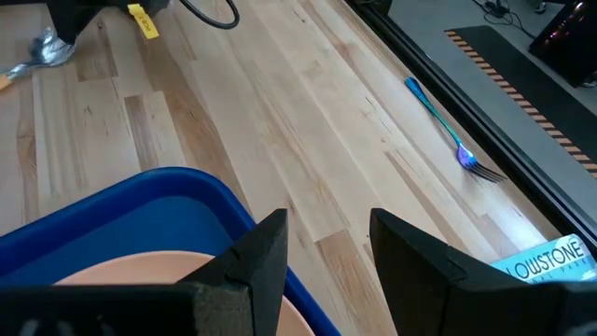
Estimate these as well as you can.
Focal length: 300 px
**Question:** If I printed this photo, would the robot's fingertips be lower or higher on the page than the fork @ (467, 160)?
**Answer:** Lower.

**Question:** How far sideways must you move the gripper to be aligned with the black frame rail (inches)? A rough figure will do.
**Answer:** 11 in to the right.

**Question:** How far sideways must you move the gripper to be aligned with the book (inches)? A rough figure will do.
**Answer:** 10 in to the right.

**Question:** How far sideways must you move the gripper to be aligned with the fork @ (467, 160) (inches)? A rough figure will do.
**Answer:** 8 in to the right.

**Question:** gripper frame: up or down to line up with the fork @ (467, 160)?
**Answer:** Down.

